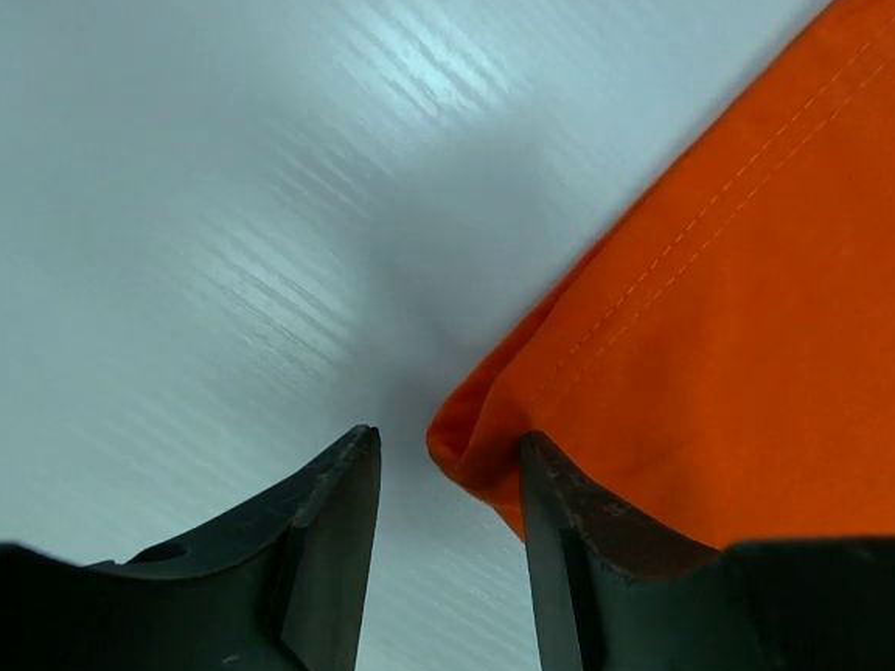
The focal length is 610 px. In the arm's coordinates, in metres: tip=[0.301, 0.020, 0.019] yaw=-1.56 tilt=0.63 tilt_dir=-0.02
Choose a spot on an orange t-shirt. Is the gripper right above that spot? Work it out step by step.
Orange t-shirt: at (746, 362)
Spot straight below the gripper: (450, 433)
Offset right in the image ≈ 0.074 m
Offset up in the image ≈ 0.017 m
Image right, in the arm's axes = (cos(yaw), sin(yaw)) = (cos(-1.56), sin(-1.56)) = (0.011, -1.000)
Image up, in the arm's axes = (-sin(yaw), cos(yaw)) = (1.000, 0.011)
Move = offset right × image right + offset up × image up = 0.074 × (0.011, -1.000) + 0.017 × (1.000, 0.011) = (0.018, -0.074) m
Target = tip + move = (0.301, 0.020) + (0.018, -0.074) = (0.319, -0.054) m
Length of the move = √(0.018² + (-0.074)²) = 0.076 m
Lined up (within 0.02 m)? 0.076 ≥ 0.02, so no
